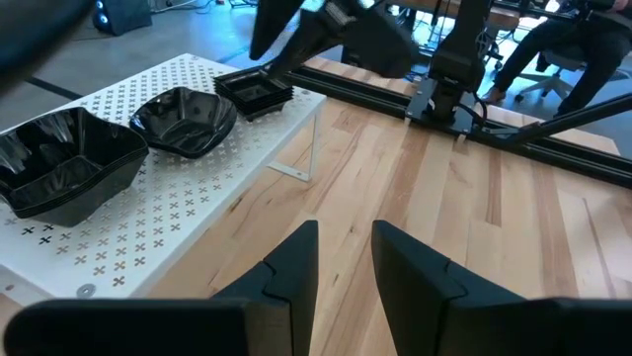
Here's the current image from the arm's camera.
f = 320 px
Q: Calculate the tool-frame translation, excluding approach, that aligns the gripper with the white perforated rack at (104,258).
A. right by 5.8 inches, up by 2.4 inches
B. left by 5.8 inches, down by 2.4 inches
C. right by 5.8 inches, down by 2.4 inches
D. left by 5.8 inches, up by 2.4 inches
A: B
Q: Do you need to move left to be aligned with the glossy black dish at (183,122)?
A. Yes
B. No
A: A
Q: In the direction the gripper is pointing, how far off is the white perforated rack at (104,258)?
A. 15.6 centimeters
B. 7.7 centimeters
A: B
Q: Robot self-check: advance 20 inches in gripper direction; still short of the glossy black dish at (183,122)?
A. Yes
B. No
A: B
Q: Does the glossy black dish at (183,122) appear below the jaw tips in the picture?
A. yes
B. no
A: B
